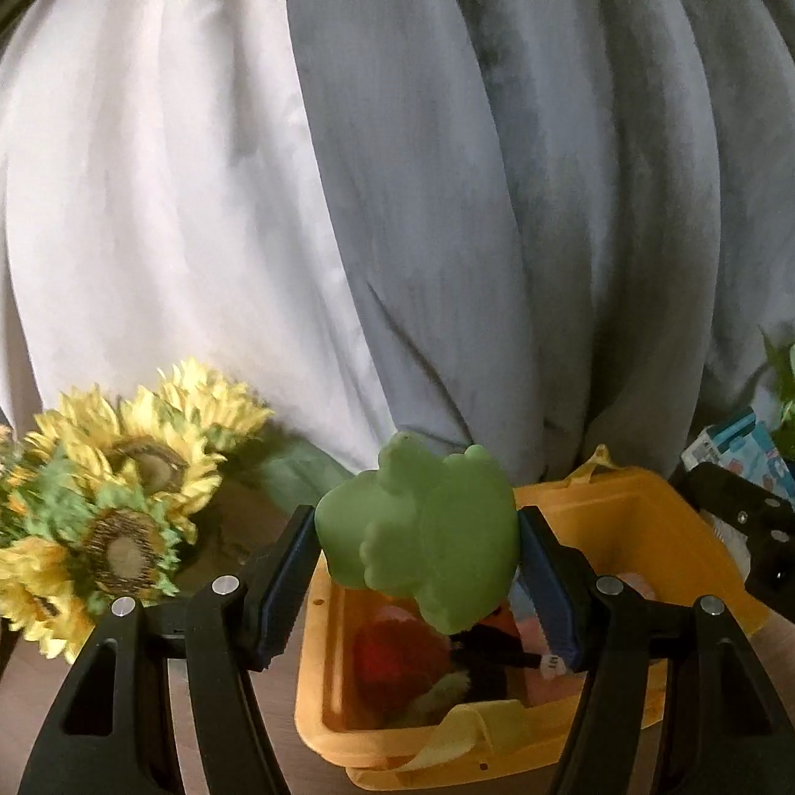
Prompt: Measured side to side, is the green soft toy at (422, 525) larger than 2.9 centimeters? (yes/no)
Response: Yes.

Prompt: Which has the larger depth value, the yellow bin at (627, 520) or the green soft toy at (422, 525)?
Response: It would be the yellow bin.

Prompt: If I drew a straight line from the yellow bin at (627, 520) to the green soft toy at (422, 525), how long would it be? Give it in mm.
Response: The distance is about 290 millimeters.

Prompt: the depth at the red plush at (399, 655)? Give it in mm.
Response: It's about 206 millimeters away.

